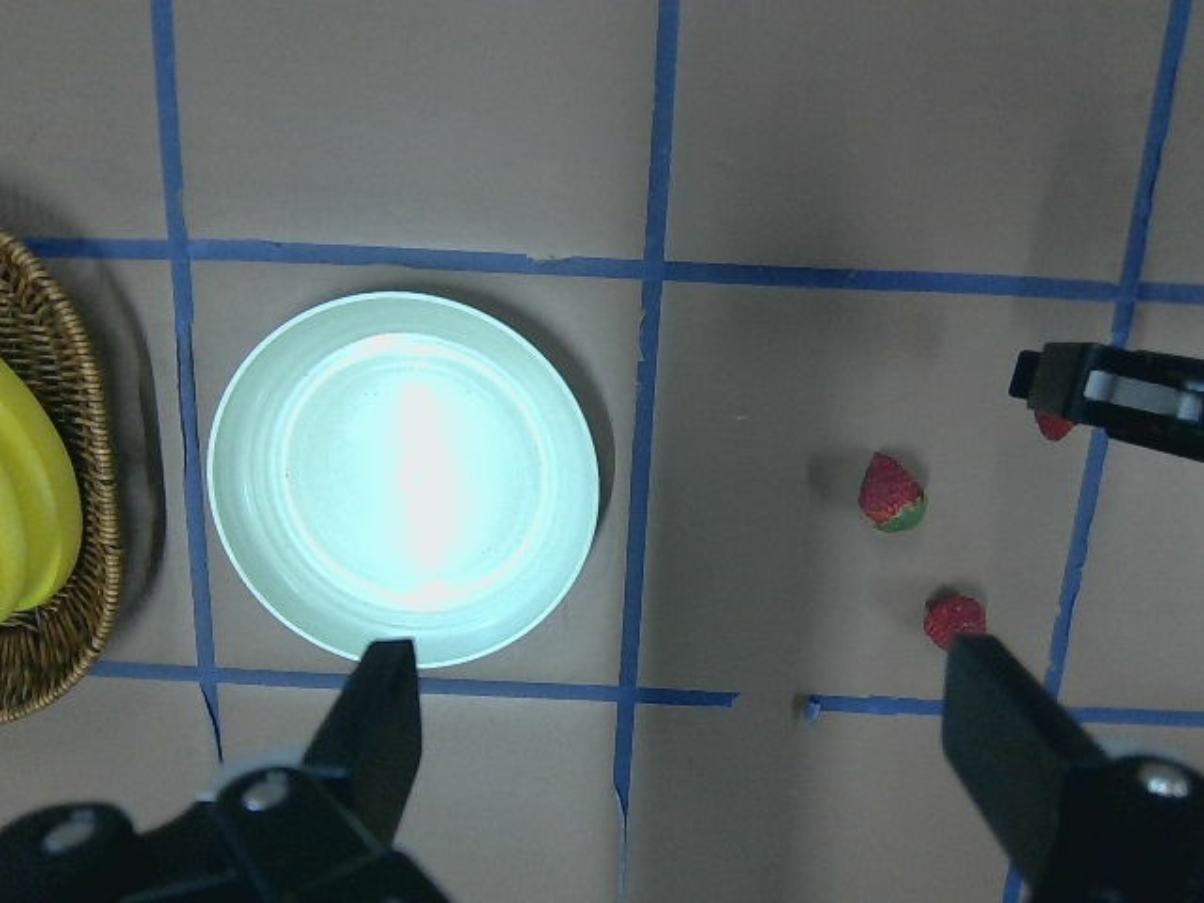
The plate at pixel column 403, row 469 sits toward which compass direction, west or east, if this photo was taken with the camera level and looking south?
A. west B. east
B
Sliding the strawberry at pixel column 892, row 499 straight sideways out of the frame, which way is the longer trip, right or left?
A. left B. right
A
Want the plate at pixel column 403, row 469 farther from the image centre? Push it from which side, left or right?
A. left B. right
B
